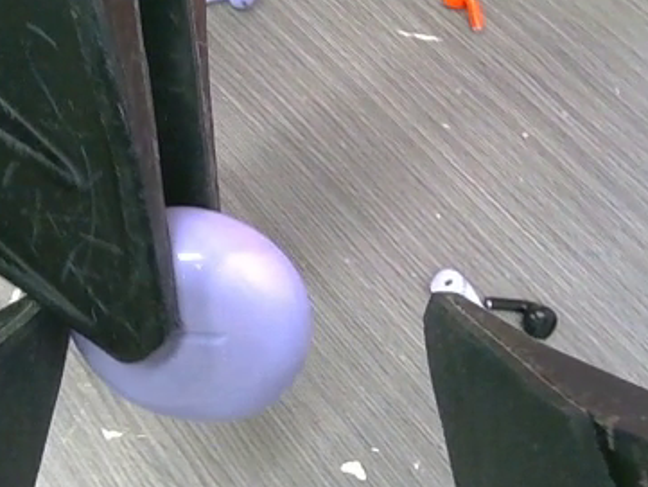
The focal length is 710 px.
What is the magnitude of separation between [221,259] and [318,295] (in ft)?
0.705

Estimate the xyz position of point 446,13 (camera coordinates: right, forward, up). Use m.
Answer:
(0.070, 0.414, 0.134)

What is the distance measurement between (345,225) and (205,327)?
0.230 meters

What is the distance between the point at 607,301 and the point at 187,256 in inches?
10.96

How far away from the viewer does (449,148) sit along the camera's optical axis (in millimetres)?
377

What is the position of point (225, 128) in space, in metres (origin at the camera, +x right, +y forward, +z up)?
(-0.053, 0.370, 0.061)

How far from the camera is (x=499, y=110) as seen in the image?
0.390m

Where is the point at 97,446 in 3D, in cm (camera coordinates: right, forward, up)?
(-9.9, 30.2, -8.9)

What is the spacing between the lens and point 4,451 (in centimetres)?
11.3

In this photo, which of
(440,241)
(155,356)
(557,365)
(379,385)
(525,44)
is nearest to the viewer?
(557,365)

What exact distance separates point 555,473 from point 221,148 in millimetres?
297

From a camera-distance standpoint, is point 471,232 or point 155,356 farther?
point 471,232

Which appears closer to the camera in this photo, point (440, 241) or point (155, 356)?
point (155, 356)

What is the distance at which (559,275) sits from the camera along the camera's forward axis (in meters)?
0.354

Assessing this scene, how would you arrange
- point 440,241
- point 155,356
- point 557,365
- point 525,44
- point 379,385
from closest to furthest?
point 557,365, point 155,356, point 379,385, point 440,241, point 525,44

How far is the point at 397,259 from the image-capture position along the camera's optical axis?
0.350 m

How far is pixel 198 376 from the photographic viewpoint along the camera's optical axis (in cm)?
13.4

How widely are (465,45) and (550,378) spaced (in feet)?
1.105

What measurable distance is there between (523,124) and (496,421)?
11.87 inches

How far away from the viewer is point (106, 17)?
89 mm

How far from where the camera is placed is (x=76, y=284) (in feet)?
0.382

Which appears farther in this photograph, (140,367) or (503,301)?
(503,301)

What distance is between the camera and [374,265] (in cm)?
34.7
